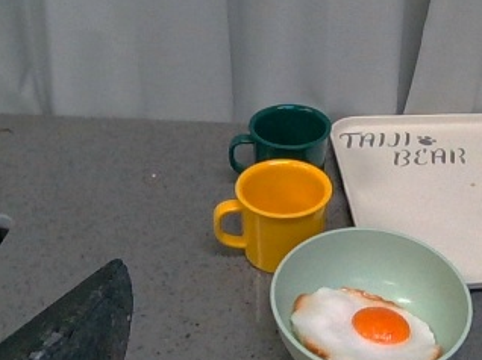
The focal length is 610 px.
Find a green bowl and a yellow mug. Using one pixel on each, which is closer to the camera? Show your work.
Green bowl: pixel (390, 265), depth: about 45.8 cm
Yellow mug: pixel (282, 200), depth: about 51.3 cm
Depths: 45.8 < 51.3
Closer: green bowl
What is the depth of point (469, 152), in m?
0.657
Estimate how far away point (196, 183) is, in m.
0.599
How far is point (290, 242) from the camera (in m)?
0.469
